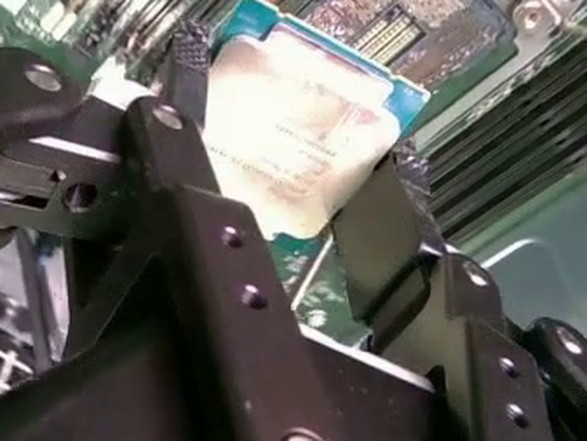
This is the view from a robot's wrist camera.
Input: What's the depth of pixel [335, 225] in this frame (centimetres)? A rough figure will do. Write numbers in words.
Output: sixteen centimetres
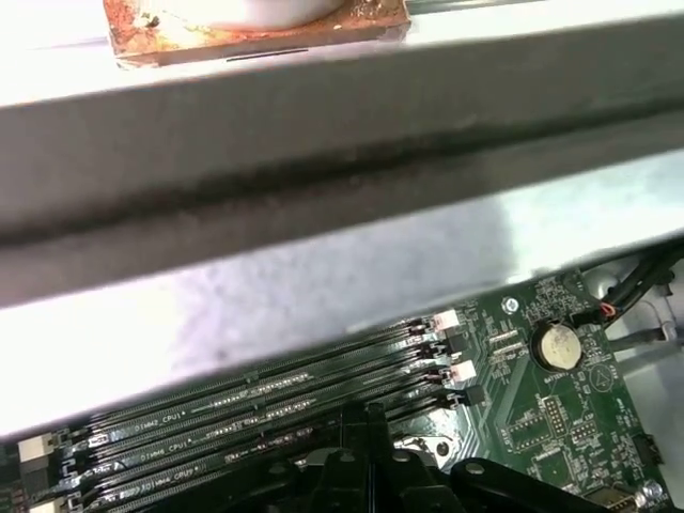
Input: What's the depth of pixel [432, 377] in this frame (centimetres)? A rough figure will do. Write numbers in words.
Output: seventeen centimetres
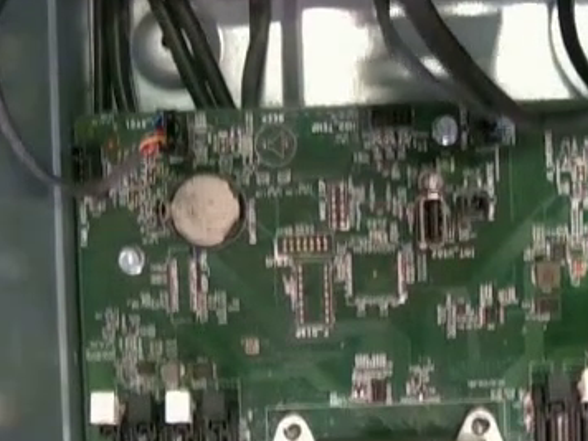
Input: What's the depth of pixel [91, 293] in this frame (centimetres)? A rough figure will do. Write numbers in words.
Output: twenty centimetres
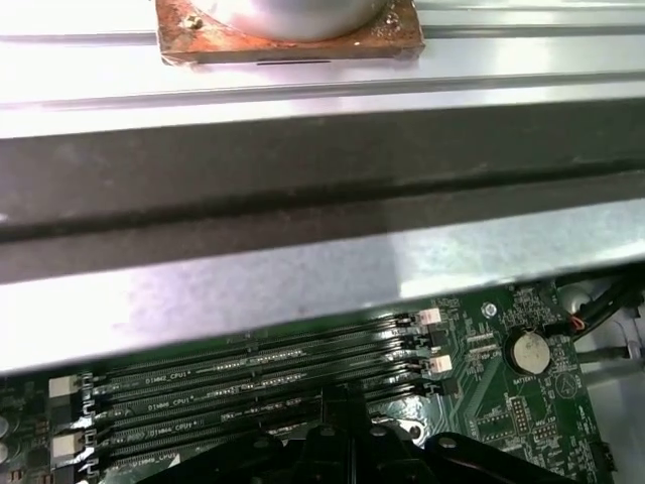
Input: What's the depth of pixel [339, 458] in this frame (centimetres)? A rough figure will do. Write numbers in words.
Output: nine centimetres
